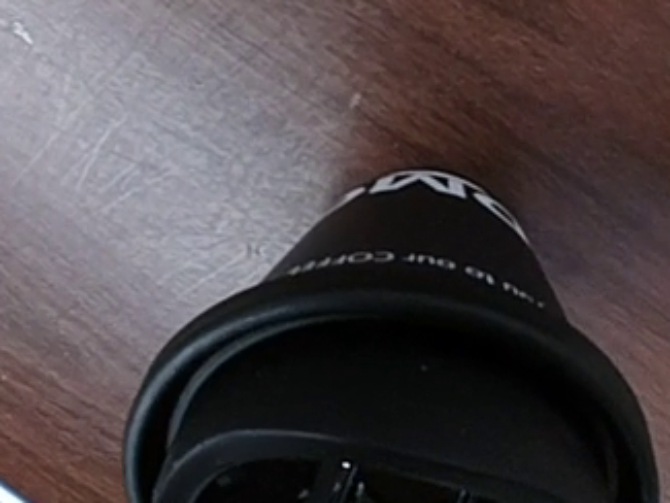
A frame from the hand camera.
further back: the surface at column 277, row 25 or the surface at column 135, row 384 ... The surface at column 135, row 384
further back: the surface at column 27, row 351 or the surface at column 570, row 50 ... The surface at column 27, row 351
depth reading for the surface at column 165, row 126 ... 8 inches
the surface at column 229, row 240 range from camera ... 8 inches
